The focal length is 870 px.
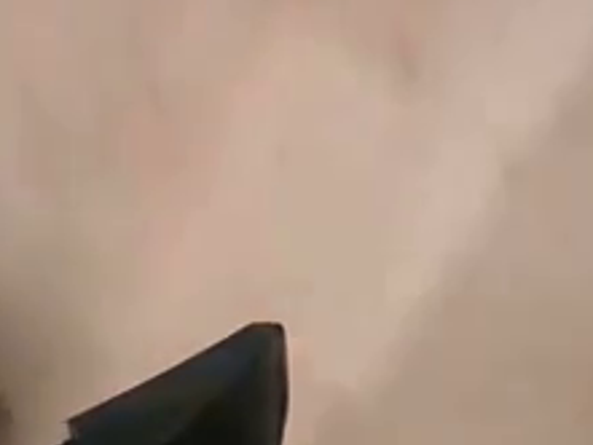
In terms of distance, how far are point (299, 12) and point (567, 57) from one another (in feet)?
0.32

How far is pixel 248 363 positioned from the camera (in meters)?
0.10

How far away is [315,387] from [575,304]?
0.09 meters

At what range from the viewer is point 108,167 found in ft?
1.12

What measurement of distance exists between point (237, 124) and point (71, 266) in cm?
8.5

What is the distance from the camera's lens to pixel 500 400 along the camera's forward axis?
275 mm

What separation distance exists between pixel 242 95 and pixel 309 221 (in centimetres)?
5.3

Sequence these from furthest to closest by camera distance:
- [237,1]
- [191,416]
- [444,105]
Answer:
1. [237,1]
2. [444,105]
3. [191,416]

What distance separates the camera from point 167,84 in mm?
335

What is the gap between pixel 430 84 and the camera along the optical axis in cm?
29.4

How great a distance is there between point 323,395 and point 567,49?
14.3 centimetres

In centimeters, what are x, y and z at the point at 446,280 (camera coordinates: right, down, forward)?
(5.0, 1.9, 28.6)

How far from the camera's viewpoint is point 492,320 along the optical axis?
0.913 ft

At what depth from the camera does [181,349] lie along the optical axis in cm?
32.4

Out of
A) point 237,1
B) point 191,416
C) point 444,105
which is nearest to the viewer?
point 191,416

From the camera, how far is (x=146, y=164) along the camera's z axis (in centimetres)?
33.6

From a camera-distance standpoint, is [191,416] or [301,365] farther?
[301,365]

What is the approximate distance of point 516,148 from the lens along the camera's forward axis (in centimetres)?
28.0

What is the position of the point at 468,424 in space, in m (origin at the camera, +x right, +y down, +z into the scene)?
(0.056, 0.066, 0.278)

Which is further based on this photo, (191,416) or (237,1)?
(237,1)

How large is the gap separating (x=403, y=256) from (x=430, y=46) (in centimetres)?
7.2

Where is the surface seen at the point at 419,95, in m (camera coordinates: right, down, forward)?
(0.043, -0.044, 0.295)
